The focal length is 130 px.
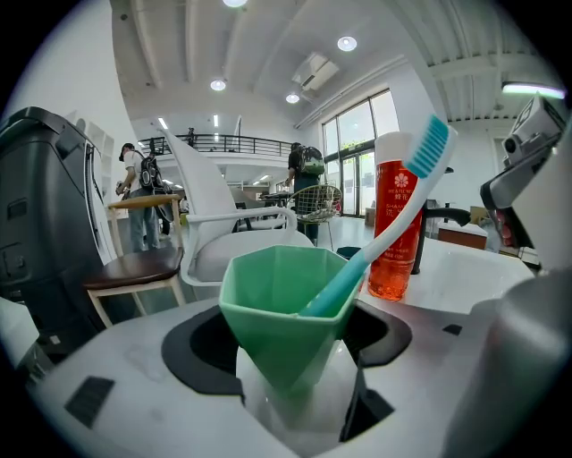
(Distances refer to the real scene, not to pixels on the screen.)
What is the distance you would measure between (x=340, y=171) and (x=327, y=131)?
1.991m

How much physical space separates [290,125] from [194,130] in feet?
13.624

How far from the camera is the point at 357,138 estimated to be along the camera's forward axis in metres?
3.982

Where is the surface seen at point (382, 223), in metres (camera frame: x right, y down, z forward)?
(0.112, -0.007, 0.142)

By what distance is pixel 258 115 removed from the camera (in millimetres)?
4691

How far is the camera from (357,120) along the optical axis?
3797 mm

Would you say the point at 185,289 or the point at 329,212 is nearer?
the point at 185,289

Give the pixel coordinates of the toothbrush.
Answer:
(384, 237)

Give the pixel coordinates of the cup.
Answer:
[277, 309]

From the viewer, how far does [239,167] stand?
527.7cm

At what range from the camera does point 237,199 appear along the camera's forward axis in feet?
3.990

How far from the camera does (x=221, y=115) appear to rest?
422.7 cm

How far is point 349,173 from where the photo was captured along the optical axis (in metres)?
4.627

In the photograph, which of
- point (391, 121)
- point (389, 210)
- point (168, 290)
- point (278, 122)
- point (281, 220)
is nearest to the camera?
point (389, 210)

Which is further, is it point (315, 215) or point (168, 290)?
point (315, 215)

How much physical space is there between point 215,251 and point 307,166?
1.507m

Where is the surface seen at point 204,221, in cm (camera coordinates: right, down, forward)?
(-21.8, -2.0, 31.8)

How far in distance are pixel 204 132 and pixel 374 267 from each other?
694.1 centimetres

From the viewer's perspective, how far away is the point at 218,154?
452.5cm
